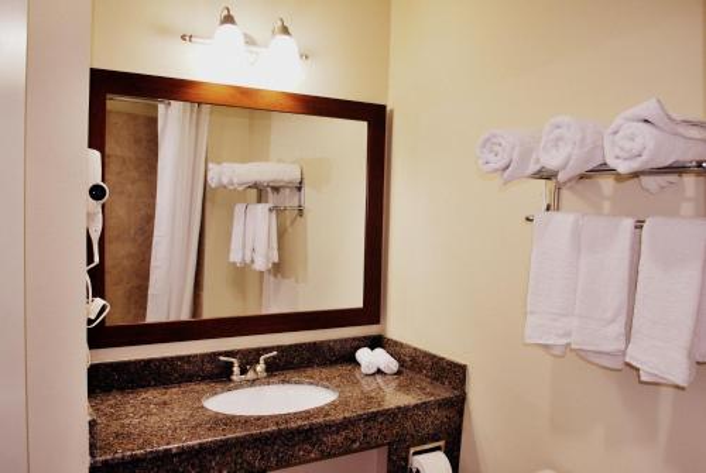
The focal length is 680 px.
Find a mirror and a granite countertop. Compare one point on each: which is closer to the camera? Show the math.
Mirror: at (233, 213), depth ≈ 221.4 cm
Granite countertop: at (205, 427), depth ≈ 180.0 cm
Depths: 180.0 < 221.4
Closer: granite countertop
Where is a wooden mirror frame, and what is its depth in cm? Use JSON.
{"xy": [257, 103], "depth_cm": 221.6}
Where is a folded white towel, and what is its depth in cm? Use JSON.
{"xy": [605, 288], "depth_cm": 150.6}
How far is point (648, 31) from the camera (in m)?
1.605
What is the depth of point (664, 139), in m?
1.350
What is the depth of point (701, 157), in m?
1.386
